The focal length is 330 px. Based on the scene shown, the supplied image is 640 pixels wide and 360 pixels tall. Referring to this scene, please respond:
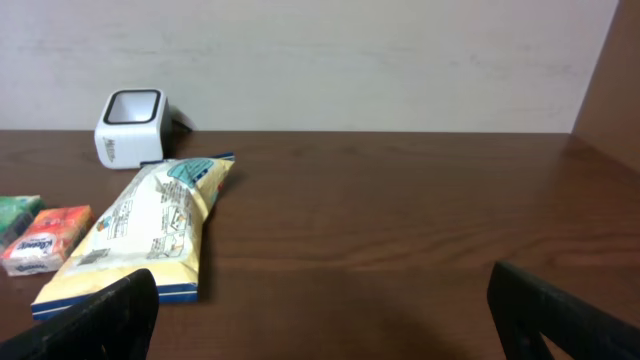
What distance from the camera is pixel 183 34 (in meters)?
0.525

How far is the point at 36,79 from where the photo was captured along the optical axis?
55.0 cm

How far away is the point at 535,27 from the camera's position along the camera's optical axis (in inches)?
21.68

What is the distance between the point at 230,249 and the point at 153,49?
0.391 m

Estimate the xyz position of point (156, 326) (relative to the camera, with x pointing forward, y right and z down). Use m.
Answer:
(0.260, -0.130, 0.120)

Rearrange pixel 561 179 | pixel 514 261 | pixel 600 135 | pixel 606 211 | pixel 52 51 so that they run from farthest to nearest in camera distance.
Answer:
pixel 600 135 → pixel 52 51 → pixel 561 179 → pixel 606 211 → pixel 514 261

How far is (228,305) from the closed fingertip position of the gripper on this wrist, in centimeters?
22.0

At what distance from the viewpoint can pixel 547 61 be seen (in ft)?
1.904

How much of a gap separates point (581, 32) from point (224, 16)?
0.609 meters

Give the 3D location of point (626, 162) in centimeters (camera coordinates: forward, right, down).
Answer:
(53.9, 51.9, -2.7)

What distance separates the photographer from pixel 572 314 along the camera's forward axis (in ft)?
0.212

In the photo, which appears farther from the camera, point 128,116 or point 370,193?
point 128,116

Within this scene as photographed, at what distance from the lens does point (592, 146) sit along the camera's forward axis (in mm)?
591

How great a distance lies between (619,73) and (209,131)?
28.69 inches

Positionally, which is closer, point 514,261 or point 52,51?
point 514,261

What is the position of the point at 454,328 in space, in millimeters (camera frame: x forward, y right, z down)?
(269, 115, 125)

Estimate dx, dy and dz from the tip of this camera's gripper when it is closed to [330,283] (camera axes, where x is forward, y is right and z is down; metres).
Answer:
(0.213, 0.013, 0.065)

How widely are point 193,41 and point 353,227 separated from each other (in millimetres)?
404

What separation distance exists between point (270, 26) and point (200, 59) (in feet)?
0.432

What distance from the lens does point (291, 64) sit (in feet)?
1.831

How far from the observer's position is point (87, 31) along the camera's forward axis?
0.516 meters

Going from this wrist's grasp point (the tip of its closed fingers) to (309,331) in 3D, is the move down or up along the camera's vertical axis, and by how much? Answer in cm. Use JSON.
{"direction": "down", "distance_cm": 9.1}

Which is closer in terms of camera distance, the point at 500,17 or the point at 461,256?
the point at 461,256

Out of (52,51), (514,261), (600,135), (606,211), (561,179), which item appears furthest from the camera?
(600,135)

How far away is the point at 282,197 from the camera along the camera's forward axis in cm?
42.9

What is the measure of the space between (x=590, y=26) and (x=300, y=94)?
1.687 feet

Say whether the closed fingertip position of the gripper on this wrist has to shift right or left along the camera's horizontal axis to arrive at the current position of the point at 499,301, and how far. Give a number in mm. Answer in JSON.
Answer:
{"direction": "right", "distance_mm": 51}
